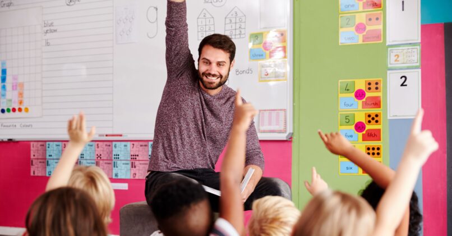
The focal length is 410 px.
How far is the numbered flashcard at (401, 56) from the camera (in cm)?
247.1
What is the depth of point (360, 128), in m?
2.547
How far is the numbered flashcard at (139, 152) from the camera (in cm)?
305.9
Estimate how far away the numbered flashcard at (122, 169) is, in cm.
312.9
